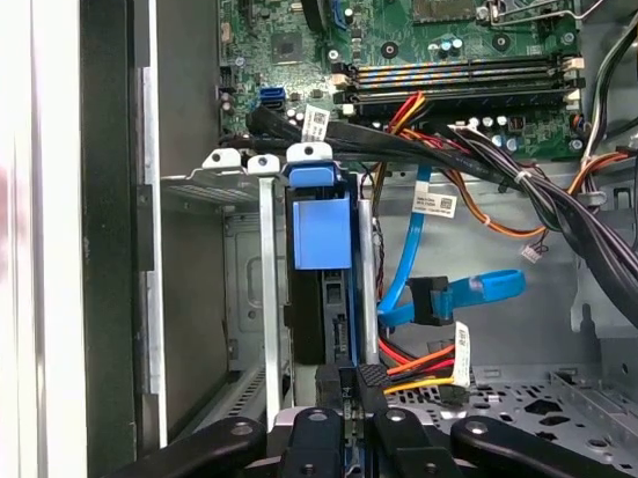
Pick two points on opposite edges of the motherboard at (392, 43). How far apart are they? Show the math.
Physical size ≈ 24.3 cm
Edge pixels: (220, 43), (578, 43)
Size in the image = 578 - 220 = 358 px
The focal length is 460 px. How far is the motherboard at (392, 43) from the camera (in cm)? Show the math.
Distance from the camera = focal length * physical size / size in the image = 460 * 24.3 / 358 = 31.2 cm
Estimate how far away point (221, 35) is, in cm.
32.3
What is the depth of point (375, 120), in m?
0.30
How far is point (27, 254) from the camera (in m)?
0.35
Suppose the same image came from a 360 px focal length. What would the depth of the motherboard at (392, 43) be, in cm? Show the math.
Distance from the camera = focal length * physical size / size in the image = 360 * 24.3 / 358 = 24.4 cm
